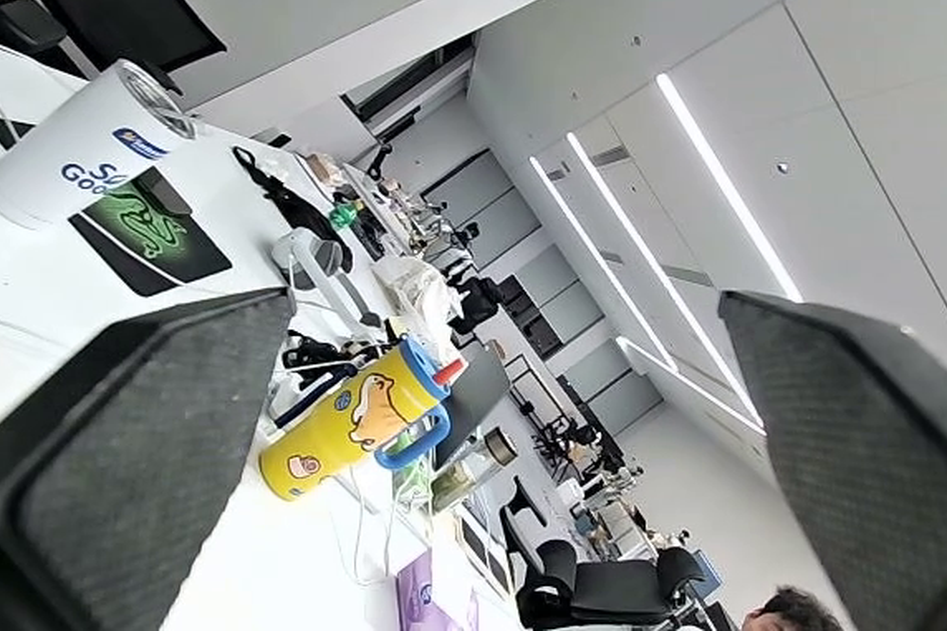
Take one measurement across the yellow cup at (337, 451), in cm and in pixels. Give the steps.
Actual span: about 21.0 cm
Edge pixels: (278, 496), (435, 379)
Span in the image = sqrt((435 - 278)^2 + (496 - 379)^2) = 196 px
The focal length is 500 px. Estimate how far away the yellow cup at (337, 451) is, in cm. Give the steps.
Distance from the camera = focal length * actual span / span in the image = 500 * 21.0 / 196 = 53.6 cm
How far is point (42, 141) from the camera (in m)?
0.446
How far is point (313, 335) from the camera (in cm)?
91.0
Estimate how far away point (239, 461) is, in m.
0.091
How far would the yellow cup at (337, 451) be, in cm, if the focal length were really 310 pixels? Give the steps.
Distance from the camera = focal length * actual span / span in the image = 310 * 21.0 / 196 = 33.2 cm
